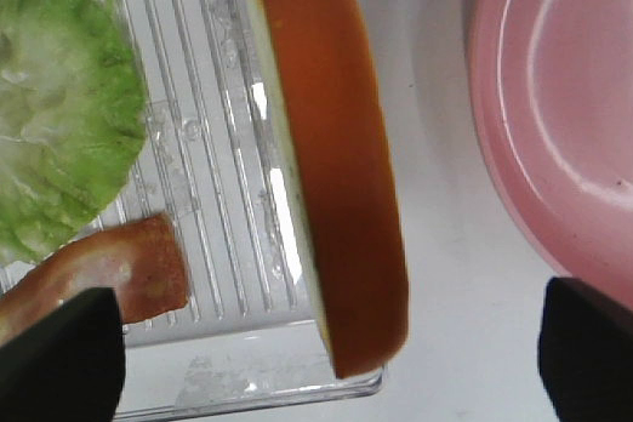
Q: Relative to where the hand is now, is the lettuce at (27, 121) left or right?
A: Left.
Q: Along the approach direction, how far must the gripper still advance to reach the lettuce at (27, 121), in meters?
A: 0.120 m.
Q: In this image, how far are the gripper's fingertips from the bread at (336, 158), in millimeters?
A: 35 mm.
